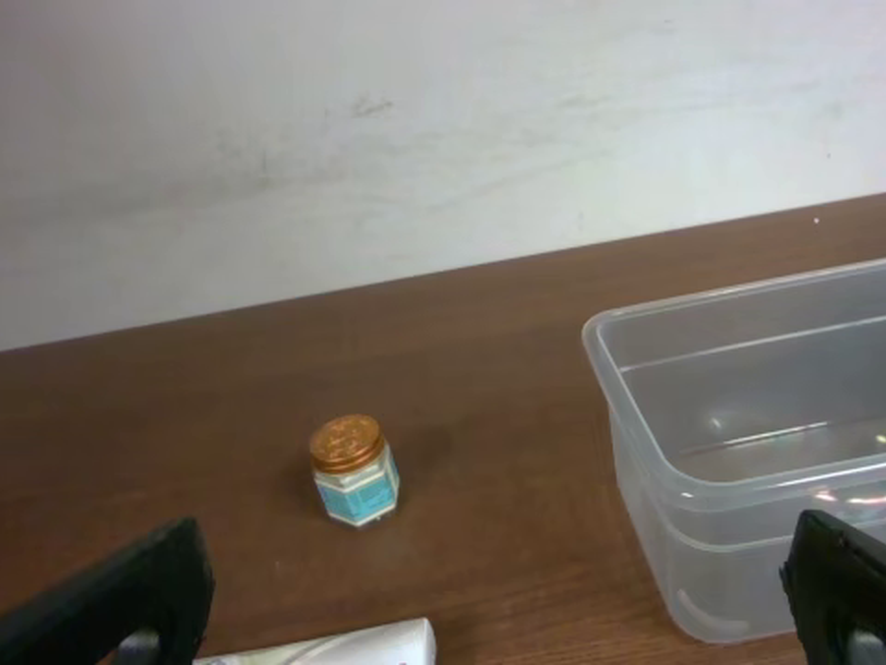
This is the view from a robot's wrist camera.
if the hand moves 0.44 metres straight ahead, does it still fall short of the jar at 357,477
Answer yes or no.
no
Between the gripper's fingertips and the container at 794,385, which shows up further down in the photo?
the gripper's fingertips
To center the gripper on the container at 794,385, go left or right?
right
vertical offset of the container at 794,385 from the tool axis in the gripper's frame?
down 100 millimetres
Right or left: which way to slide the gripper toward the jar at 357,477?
left
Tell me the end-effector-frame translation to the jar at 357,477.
left 77 millimetres / down 134 millimetres / forward 179 millimetres
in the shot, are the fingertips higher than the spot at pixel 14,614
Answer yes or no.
yes
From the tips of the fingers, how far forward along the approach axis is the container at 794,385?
approximately 217 millimetres
